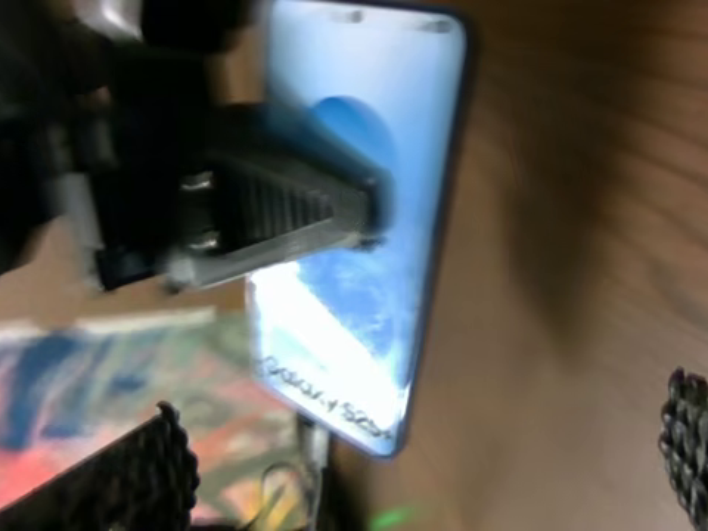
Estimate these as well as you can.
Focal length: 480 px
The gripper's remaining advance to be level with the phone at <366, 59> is 8 cm.
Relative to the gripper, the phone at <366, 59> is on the left.
